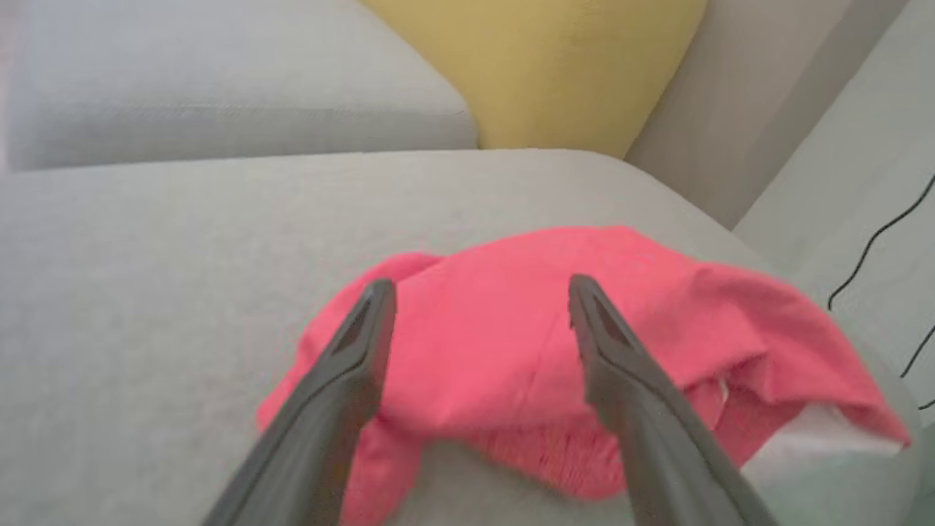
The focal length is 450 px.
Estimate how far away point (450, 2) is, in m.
0.789
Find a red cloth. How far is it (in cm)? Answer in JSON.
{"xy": [485, 386], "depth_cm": 16.5}
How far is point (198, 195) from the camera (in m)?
0.296
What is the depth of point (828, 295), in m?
0.875
